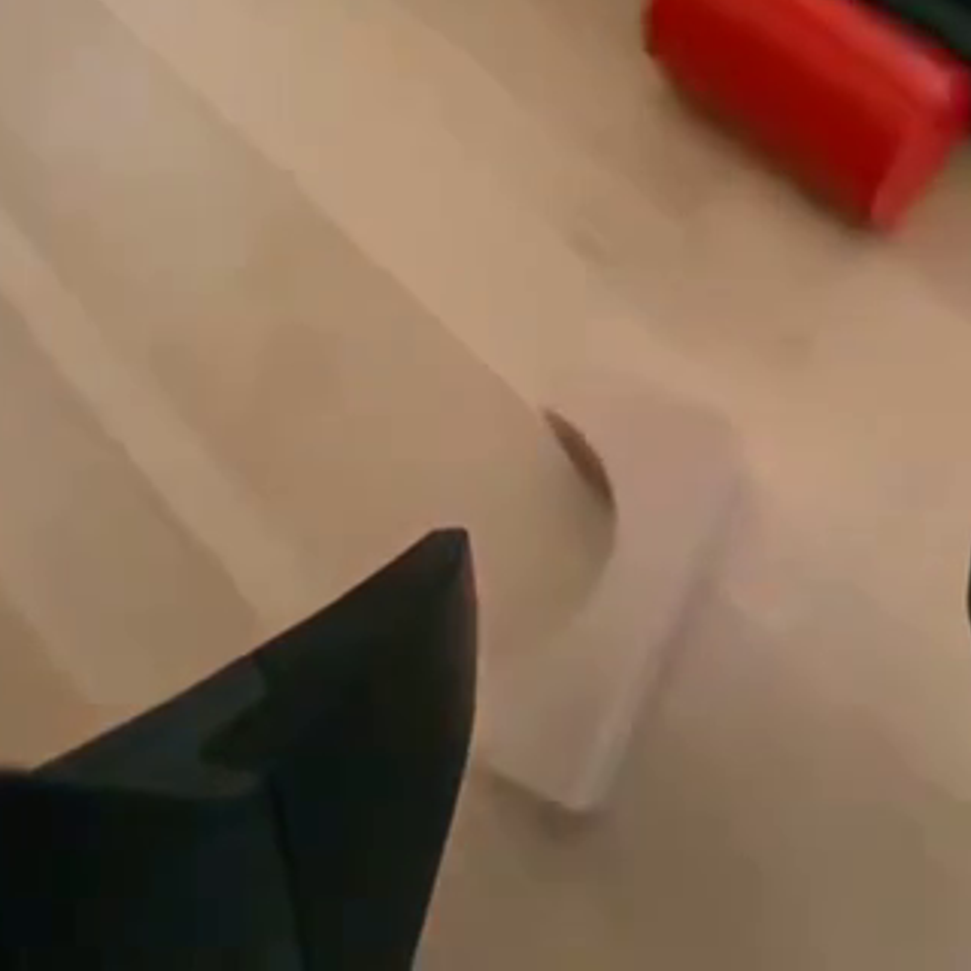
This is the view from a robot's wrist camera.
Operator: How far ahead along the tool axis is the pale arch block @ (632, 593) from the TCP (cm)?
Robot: 5.4 centimetres ahead.
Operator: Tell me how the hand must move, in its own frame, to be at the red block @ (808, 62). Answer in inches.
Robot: The fingertips will meet the red block @ (808, 62) after a gripper-frame move of 0.8 inches to the right, 2.1 inches up and 3.6 inches forward.
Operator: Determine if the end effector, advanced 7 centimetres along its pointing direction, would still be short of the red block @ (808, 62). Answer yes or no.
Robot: Yes
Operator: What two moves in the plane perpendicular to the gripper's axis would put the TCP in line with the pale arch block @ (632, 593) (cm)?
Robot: It's 1.0 centimetres to the left and 3.2 centimetres down.
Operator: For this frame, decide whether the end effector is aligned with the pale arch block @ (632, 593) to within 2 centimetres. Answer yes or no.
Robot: No
